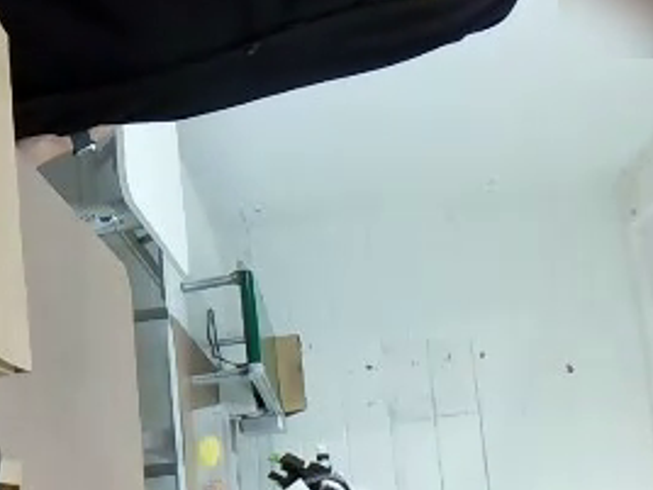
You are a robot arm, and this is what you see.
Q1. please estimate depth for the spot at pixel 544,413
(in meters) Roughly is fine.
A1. Approx. 3.72 meters.

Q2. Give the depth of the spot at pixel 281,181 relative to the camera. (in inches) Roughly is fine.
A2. Approx. 145 inches.

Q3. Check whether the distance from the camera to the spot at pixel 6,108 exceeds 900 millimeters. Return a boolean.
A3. False

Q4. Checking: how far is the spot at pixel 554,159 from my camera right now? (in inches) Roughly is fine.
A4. Approx. 151 inches.

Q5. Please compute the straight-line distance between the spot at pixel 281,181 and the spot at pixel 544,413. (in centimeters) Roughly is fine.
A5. Approx. 150 centimeters.

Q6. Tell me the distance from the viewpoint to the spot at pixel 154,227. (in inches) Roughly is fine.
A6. Approx. 63 inches.

